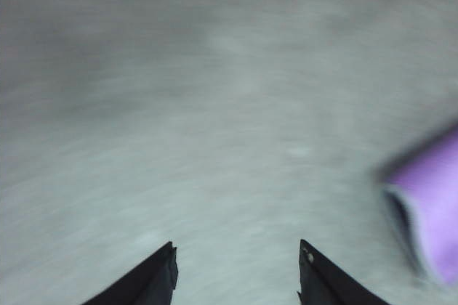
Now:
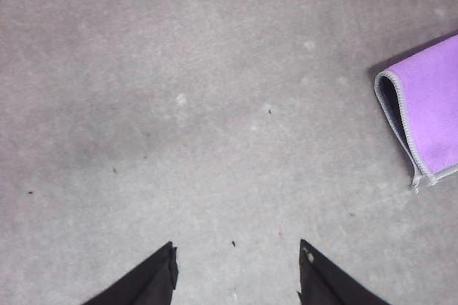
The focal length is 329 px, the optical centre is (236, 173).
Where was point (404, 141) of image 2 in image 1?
[411, 247]
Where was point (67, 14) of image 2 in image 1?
out of view
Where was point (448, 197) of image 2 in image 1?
[452, 286]
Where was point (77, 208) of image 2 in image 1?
out of view
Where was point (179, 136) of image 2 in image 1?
hidden
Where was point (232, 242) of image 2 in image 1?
out of view
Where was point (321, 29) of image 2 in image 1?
[312, 130]
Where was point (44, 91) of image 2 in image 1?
out of view
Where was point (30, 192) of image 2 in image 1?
out of view
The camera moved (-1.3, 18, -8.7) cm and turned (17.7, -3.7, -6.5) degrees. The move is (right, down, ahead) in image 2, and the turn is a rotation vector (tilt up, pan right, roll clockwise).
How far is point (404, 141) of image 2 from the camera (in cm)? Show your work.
Same point in image 1: (411, 247)
Lens distortion: small
Without the rotation = (411, 247) rotated by (-17.7, 3.7, 6.5) degrees = (450, 398)
Parallax in y = 398 - 141 = 257 px
Pixels from centre = 398 - 173 = 225 px
Depth = (focal length * move down - pixels from centre * move ahead) / parallax = (329 * 18 - 225 * (-8.7)) / 257 = (5922 - (-1957.5)) / 257 = 7879.5 / 257 = 30.7 cm
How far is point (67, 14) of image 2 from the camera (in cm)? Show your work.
Same point in image 1: out of view, so can't triangulate
Depth: about 28.9 cm
